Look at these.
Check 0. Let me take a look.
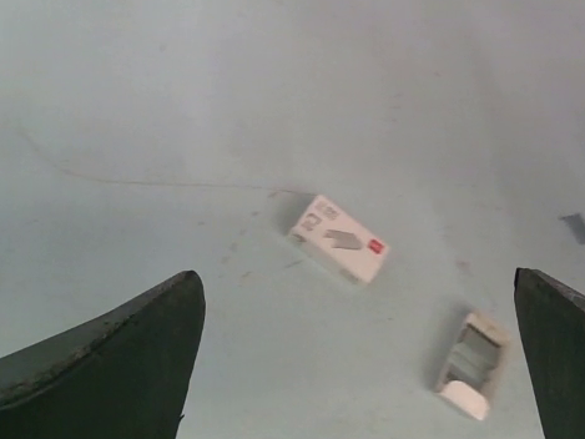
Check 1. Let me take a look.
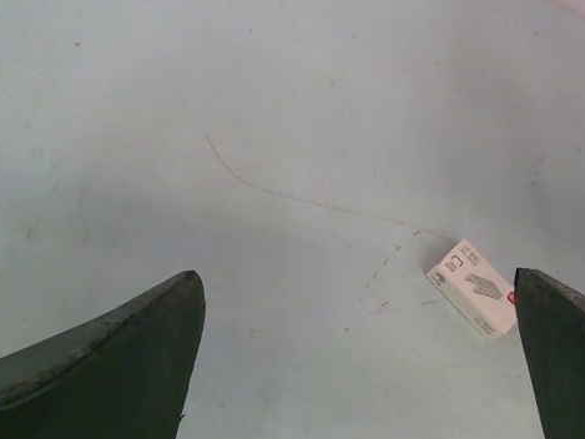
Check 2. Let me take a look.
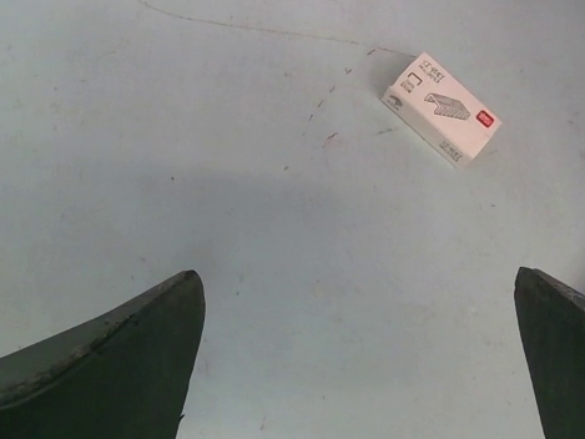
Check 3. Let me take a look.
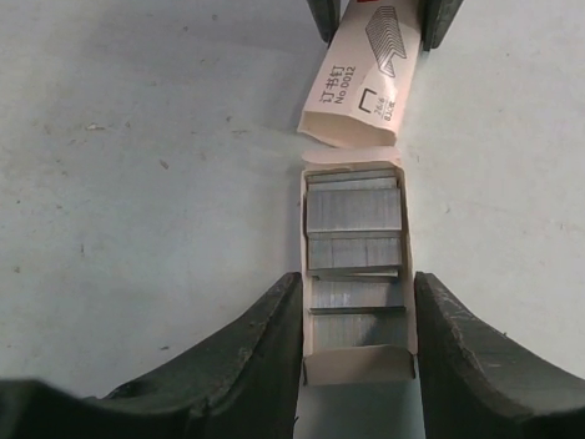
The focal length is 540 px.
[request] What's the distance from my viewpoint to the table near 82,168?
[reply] about 18.3 cm
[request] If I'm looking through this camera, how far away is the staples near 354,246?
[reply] about 15.2 cm
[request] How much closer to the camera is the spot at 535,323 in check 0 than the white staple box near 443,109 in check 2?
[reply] 13.0 cm
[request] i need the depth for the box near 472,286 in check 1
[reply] about 29.4 cm
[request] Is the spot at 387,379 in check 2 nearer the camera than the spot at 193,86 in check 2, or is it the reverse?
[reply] the spot at 387,379 in check 2
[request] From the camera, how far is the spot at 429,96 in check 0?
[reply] about 43.5 cm
